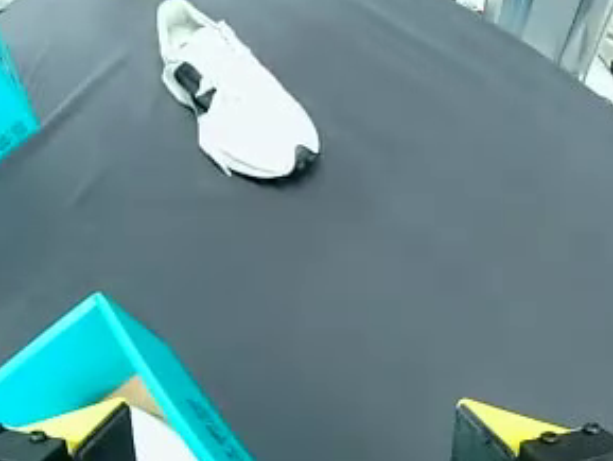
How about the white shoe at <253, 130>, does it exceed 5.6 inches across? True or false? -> False.
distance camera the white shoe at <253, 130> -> Approx. 0.455 metres.
